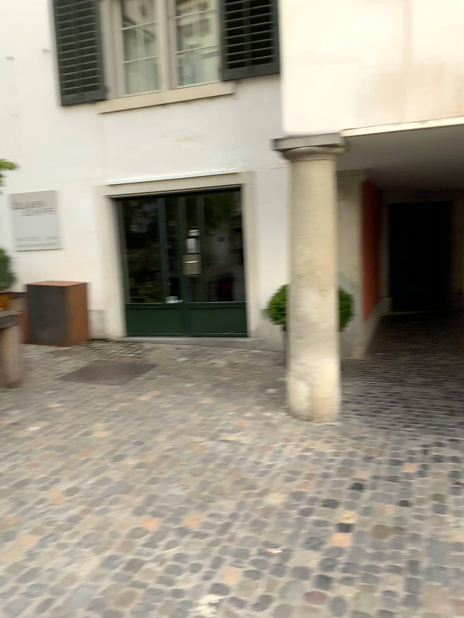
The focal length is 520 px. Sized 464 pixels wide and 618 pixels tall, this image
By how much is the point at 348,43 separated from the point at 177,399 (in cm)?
318

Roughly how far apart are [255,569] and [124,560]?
0.61 metres

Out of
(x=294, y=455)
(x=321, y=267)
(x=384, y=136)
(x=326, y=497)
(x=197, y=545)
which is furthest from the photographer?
(x=321, y=267)

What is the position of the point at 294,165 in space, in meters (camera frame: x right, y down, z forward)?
(0.48, -1.09, 3.97)

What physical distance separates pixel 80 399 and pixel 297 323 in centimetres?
209

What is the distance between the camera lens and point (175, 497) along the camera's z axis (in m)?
3.00

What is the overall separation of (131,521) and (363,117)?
3.10 metres

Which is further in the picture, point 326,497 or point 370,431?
point 370,431

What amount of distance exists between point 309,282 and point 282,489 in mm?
1654

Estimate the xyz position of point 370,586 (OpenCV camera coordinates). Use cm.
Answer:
(59, 119, 223)

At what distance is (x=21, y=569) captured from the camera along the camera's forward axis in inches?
93.4

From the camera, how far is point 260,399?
184 inches

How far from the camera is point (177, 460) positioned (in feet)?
11.4

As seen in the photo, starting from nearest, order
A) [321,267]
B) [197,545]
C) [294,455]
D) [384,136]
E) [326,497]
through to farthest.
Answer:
[197,545]
[326,497]
[294,455]
[384,136]
[321,267]

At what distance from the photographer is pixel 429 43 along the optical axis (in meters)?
3.57

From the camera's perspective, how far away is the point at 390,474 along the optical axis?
3229 mm

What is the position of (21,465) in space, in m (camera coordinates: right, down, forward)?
(-1.38, 1.03, 3.42)

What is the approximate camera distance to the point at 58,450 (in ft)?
11.9

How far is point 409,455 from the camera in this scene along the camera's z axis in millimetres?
3498

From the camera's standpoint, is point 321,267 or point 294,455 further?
point 321,267

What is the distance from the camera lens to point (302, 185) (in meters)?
3.97

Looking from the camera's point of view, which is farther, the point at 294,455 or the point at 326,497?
the point at 294,455

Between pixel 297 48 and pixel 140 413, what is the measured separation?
3111 mm
